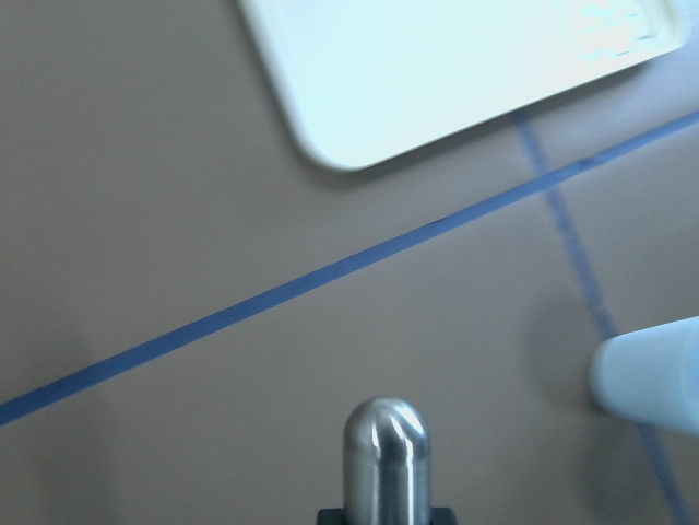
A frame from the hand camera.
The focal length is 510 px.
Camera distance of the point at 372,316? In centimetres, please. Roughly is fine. 31 centimetres
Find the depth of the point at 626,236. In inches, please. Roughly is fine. 15 inches
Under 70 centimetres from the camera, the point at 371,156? yep
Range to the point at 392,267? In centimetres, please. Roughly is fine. 32 centimetres
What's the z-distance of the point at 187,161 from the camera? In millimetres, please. 287 millimetres
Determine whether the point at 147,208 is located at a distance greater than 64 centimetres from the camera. nope
